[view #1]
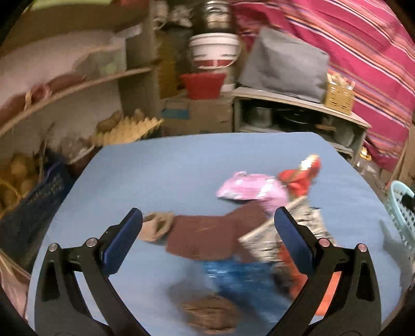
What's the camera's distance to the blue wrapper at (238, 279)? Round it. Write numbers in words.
Twelve centimetres
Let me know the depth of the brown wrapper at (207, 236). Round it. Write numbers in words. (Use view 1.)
Nineteen centimetres
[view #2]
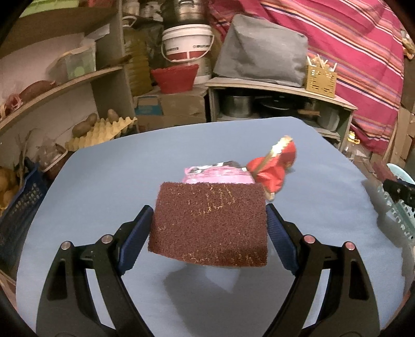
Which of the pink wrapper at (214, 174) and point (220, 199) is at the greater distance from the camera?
The pink wrapper at (214, 174)
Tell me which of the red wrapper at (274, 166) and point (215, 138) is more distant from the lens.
Point (215, 138)
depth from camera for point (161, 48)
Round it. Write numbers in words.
Seventy-six centimetres
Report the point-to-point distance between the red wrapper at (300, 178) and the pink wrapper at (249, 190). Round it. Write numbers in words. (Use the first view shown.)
Nine centimetres
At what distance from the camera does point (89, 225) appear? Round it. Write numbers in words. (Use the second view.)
Eighteen centimetres
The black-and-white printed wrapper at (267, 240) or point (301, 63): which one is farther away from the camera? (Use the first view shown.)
Point (301, 63)
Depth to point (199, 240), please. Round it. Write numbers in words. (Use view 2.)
Ten centimetres
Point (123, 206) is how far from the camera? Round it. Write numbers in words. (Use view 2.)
Twenty-two centimetres
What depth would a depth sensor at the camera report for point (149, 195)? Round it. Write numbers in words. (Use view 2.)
Twenty-three centimetres
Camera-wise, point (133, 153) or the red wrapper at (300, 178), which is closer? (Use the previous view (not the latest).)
The red wrapper at (300, 178)
